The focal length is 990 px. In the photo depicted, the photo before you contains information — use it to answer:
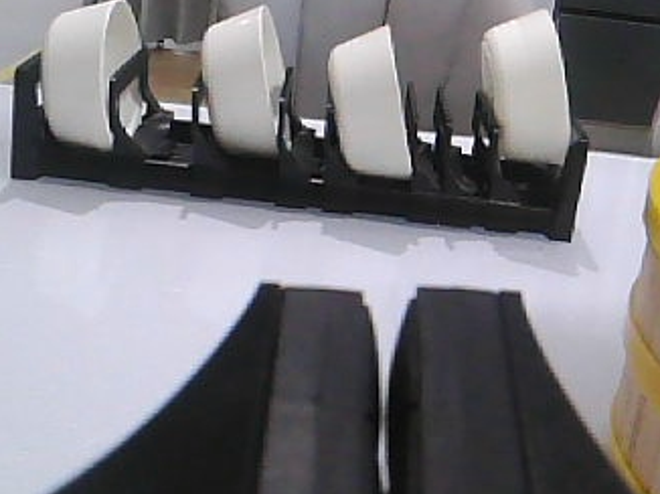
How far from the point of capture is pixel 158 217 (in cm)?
68.4

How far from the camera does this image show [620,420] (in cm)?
46.4

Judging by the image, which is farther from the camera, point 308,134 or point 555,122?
point 308,134

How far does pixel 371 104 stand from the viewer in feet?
2.246

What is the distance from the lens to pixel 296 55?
1.566m

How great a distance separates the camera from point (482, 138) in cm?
77.9

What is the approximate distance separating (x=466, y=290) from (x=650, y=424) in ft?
1.126

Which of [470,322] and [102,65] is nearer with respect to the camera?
[470,322]

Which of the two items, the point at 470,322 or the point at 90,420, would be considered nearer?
the point at 470,322

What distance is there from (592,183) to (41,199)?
1.487 ft

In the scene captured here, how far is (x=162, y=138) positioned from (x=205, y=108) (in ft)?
0.177

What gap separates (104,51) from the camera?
692 millimetres

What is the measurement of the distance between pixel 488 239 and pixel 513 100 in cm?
10.2

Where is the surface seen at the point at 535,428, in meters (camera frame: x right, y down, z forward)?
(0.019, 0.016, 0.091)

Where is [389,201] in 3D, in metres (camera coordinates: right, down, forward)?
(0.043, -0.033, 0.714)

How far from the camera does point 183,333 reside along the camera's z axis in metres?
0.551

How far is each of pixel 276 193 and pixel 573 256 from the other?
0.217m

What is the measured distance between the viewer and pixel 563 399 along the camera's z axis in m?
0.096

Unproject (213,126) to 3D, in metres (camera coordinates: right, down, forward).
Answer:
(-0.085, -0.087, 0.722)

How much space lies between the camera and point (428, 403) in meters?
0.094

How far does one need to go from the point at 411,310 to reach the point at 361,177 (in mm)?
612

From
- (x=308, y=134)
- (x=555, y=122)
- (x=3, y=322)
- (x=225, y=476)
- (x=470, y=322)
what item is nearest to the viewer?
(x=225, y=476)

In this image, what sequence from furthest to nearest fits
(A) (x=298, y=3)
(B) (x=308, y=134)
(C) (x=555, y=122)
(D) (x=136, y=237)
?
(A) (x=298, y=3) → (B) (x=308, y=134) → (C) (x=555, y=122) → (D) (x=136, y=237)
